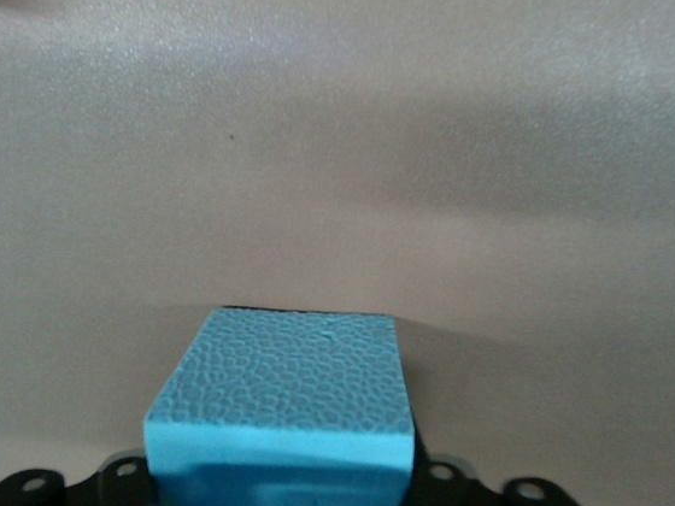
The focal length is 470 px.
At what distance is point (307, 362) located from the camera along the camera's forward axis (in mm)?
126

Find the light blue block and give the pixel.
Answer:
(280, 416)

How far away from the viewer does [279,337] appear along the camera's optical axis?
0.449 feet

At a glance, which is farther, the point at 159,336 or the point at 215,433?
the point at 159,336

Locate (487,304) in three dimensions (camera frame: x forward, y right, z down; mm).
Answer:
(147, 47, 16)

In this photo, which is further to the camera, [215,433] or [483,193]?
[483,193]

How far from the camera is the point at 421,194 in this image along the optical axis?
0.452ft

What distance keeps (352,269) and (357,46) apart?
64 millimetres

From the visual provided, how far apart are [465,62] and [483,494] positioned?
110mm

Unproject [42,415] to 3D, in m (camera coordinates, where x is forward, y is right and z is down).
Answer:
(0.177, -0.115, 0.064)

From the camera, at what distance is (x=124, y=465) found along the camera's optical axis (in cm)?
11.4

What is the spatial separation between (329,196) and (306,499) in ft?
0.267

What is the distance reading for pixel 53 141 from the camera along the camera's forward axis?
0.464 ft

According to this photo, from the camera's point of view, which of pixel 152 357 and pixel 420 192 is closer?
pixel 420 192

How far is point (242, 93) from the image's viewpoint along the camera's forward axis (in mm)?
133

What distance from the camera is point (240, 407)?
108 millimetres

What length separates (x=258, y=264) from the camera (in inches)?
5.87

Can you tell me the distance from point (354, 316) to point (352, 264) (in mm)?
18
